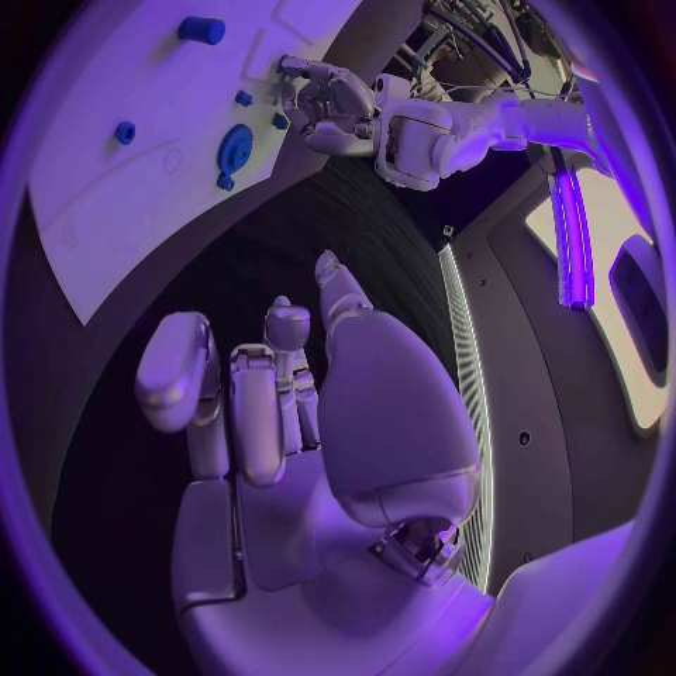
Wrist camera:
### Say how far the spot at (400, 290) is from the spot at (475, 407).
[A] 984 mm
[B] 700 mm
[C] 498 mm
A

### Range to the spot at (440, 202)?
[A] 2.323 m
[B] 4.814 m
A

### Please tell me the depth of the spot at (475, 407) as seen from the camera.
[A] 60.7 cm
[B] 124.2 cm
B

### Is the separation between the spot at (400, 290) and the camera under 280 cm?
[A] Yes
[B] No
A

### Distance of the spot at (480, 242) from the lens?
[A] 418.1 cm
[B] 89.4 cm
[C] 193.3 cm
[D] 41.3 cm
C

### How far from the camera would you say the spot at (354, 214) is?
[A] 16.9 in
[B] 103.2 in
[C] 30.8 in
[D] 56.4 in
D

